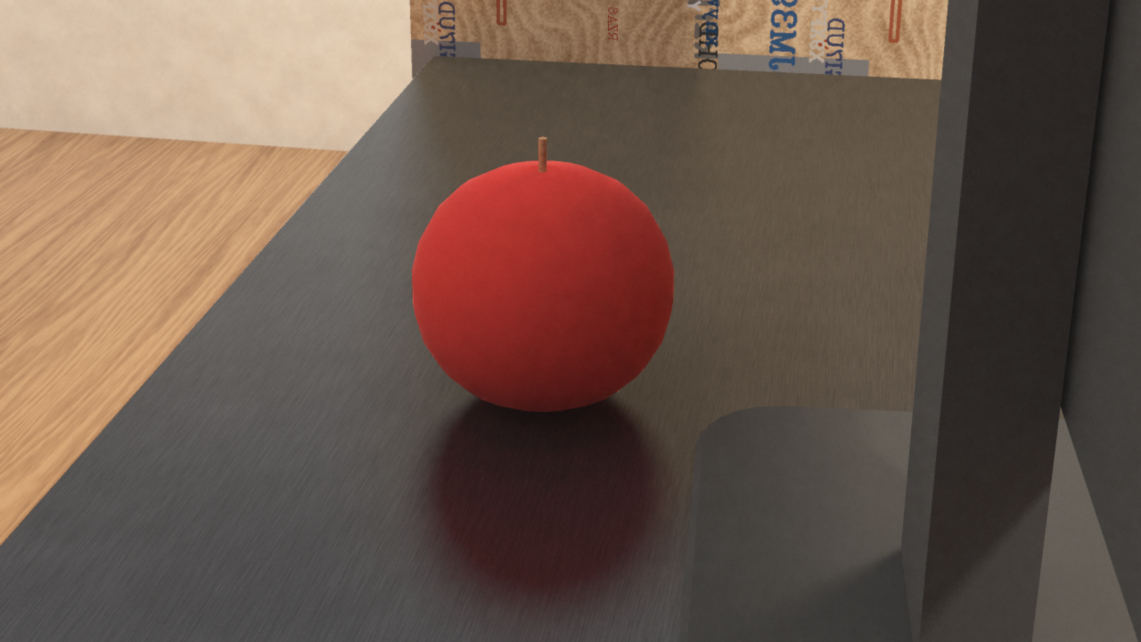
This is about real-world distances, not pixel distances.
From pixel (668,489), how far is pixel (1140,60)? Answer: approx 22.2cm
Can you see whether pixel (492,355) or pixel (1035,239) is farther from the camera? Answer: Looks like pixel (492,355).
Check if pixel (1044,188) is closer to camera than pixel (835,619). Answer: yes
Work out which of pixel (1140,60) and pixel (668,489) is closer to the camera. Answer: Should be pixel (1140,60).
